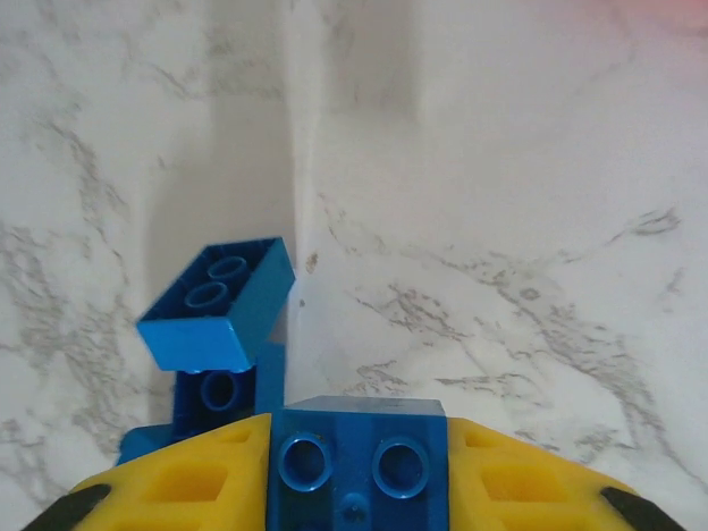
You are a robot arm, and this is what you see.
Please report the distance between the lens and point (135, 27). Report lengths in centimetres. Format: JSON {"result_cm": 23.5}
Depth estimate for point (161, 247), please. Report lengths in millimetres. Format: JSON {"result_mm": 193}
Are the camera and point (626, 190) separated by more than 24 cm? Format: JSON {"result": false}
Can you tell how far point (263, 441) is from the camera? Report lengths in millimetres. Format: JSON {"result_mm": 78}
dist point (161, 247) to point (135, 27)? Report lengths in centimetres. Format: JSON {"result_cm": 12.9}
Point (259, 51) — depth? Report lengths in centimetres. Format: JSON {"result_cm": 20.6}
